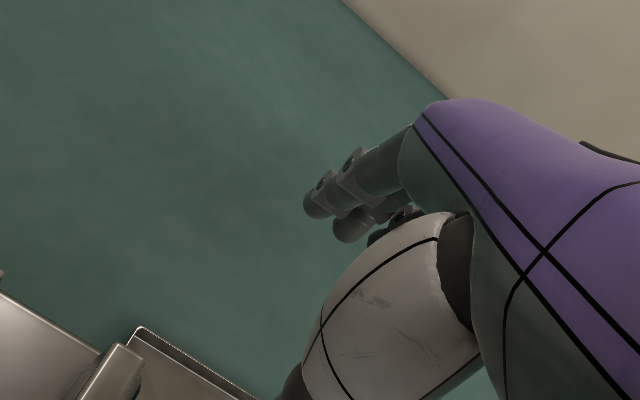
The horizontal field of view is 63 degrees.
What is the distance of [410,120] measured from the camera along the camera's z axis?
145.5 centimetres

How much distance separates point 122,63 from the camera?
963 mm

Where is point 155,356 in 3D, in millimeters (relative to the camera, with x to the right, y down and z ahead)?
(-236, 224, 752)

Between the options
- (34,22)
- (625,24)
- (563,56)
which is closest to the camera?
(34,22)

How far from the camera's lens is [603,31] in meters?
1.378

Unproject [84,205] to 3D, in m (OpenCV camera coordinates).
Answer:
(-0.358, 0.008, 0.797)

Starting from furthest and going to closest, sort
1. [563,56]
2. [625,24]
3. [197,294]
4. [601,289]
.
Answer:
1. [563,56]
2. [625,24]
3. [197,294]
4. [601,289]

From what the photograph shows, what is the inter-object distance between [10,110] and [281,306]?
1.744 ft

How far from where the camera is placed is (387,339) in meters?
0.091

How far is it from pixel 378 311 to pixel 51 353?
1.211 feet

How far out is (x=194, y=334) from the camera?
80.5 centimetres

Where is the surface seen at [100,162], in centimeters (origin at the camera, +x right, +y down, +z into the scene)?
(-35.4, -6.0, 84.6)

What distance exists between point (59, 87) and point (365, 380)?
0.912 meters

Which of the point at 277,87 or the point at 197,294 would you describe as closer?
the point at 197,294

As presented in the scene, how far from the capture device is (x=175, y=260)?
84.4 cm

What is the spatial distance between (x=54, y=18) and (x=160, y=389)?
0.660 m

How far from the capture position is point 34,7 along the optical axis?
908mm

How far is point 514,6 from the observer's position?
140.4cm

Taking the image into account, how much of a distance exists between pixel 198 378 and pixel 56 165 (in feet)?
1.272

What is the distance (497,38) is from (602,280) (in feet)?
5.114

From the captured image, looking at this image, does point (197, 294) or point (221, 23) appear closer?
point (197, 294)

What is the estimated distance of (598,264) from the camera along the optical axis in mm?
63

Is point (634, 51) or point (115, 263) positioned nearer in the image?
point (115, 263)
